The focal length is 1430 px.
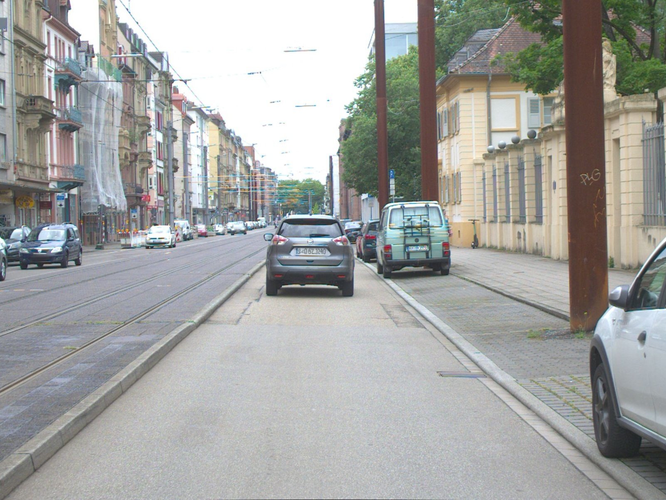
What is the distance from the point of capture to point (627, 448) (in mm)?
9064

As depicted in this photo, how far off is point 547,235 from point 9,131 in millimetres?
36957

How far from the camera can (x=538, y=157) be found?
48.5 meters

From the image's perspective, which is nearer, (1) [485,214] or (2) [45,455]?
(2) [45,455]

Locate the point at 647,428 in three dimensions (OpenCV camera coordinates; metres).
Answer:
(1.83, 1.03, 8.32)

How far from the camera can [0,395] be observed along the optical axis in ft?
38.8

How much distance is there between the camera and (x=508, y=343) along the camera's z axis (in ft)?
59.6

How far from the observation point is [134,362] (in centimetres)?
1434

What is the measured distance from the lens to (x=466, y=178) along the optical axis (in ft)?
225

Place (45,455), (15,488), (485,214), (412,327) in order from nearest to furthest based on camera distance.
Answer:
1. (15,488)
2. (45,455)
3. (412,327)
4. (485,214)

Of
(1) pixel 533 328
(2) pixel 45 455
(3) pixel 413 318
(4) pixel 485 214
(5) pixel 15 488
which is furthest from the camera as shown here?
(4) pixel 485 214

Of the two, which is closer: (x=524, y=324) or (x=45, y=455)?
(x=45, y=455)

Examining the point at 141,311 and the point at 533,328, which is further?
the point at 141,311

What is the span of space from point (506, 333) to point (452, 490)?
37.3 ft

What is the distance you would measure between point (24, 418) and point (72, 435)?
0.89 meters

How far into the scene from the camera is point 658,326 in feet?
26.3

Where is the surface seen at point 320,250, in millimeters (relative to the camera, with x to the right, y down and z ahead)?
(-251, 11, 28387)

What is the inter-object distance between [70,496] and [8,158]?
68.4 metres

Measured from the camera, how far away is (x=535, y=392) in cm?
1317

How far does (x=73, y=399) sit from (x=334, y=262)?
1713 centimetres

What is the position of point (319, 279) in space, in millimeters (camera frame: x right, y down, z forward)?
(-260, 579, 28459)

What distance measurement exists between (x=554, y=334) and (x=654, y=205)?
48.8 ft

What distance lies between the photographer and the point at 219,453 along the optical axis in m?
9.55
